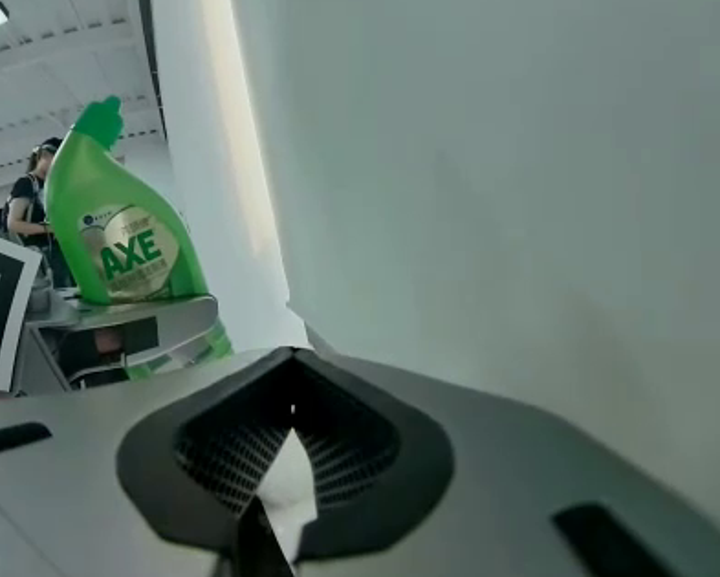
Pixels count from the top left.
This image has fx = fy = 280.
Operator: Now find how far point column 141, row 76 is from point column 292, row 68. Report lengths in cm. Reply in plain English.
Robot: Between point column 292, row 68 and point column 141, row 76, the distance is 359 cm.
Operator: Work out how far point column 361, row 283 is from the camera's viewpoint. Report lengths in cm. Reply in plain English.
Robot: The range from the camera to point column 361, row 283 is 34 cm.
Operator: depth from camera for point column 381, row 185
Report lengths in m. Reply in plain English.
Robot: From the viewpoint of this photo, point column 381, row 185 is 0.25 m away.
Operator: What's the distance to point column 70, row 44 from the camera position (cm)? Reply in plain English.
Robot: Point column 70, row 44 appears at a camera distance of 90 cm.
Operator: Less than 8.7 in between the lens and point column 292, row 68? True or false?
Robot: false
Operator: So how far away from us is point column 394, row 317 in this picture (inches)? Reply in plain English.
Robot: The z-distance from the camera to point column 394, row 317 is 12 in.
